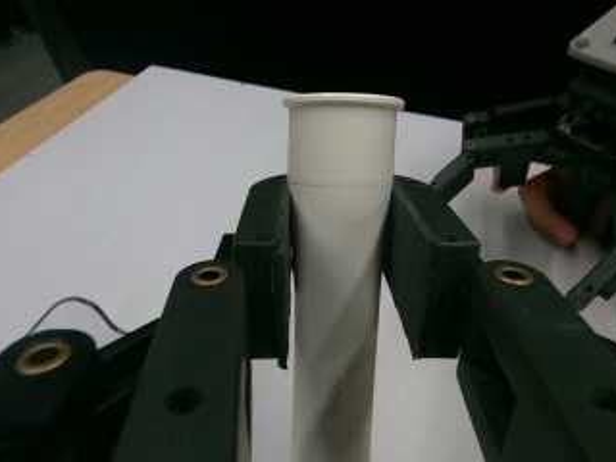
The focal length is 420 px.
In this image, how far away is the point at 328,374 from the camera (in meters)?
0.102

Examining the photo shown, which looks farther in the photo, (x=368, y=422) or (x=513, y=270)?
(x=368, y=422)

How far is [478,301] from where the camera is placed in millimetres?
73

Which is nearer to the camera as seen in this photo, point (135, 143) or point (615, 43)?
point (615, 43)

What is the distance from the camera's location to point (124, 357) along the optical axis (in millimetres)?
70

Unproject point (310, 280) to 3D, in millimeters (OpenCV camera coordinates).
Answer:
(1, 12, 99)

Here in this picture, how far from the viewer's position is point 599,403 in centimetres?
5.2

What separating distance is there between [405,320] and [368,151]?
38 mm

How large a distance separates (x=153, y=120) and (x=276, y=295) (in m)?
0.401

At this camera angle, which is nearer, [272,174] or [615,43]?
[615,43]

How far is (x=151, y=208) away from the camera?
340 mm

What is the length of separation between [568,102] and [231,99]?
33.1 cm

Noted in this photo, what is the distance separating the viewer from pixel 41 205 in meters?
0.344

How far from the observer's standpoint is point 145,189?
355 millimetres

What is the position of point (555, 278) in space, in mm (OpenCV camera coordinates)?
(175, 33, 293)

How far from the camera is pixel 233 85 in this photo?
47.7cm

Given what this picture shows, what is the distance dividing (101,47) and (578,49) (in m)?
1.254
